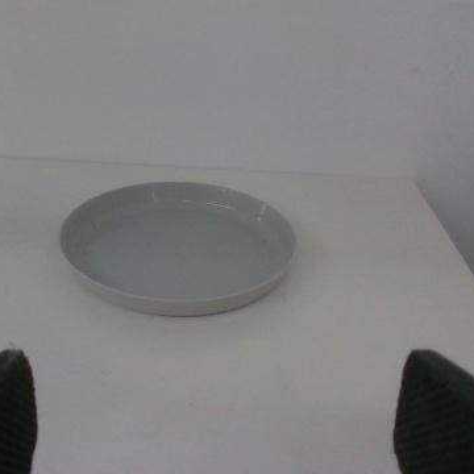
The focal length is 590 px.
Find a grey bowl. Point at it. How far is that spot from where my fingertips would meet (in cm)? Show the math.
Where the fingertips would meet: at (213, 400), depth ≈ 11.9 cm
Grey bowl: at (178, 245), depth ≈ 48.2 cm
Forward = object depth − fingertip depth = 48.2 − 11.9 = 36.3 cm
Right of the fingertips ≈ -0.6 cm
Down from the fingertips ≈ -2.8 cm
Straight-line distance = √(forward² + right² + down²) = √(36.3² + (-0.6)² + (-2.8)²) = 36.4 cm
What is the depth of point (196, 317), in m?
0.406
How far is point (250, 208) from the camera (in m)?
0.520
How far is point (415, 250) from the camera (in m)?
0.497
